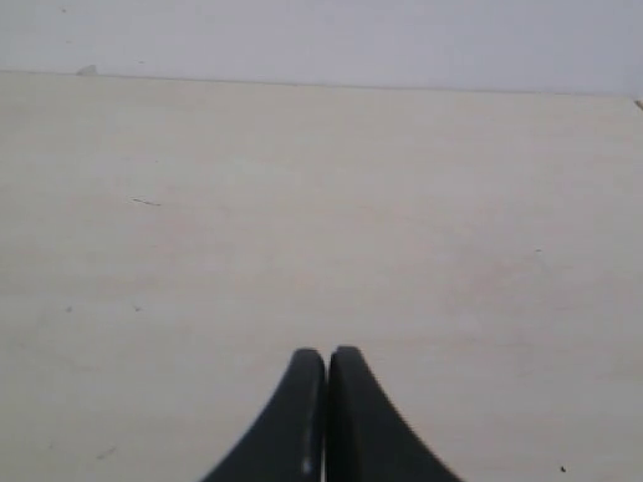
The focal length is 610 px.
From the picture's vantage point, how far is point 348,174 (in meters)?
0.526

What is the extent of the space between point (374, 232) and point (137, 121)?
0.276 meters

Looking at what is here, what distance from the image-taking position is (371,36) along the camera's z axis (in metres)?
0.643

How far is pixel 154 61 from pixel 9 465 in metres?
0.476

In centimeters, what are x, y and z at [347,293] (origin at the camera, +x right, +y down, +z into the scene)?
(1.7, 3.4, 40.1)

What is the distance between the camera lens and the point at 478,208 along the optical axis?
1.608ft

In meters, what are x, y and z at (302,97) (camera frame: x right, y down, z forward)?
(-0.020, -0.154, 0.655)

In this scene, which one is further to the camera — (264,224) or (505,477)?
(264,224)

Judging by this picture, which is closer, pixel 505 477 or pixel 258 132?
pixel 505 477

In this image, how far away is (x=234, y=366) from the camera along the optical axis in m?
0.348

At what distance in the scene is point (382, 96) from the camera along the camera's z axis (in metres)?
0.668

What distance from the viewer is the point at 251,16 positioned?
631 millimetres

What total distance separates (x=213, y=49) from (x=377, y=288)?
14.73 inches

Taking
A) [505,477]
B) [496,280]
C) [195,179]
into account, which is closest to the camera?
[505,477]

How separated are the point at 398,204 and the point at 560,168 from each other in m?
0.168

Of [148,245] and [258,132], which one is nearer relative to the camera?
[148,245]

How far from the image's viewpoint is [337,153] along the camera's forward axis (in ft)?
1.823

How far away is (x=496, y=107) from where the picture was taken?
65.6 cm

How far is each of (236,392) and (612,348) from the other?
0.738 feet

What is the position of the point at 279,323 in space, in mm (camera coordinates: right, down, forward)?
(-26, 50, 376)

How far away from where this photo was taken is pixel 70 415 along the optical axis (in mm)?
318

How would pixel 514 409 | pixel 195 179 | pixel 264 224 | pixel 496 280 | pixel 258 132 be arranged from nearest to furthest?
pixel 514 409 → pixel 496 280 → pixel 264 224 → pixel 195 179 → pixel 258 132

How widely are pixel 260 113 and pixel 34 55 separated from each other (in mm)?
258
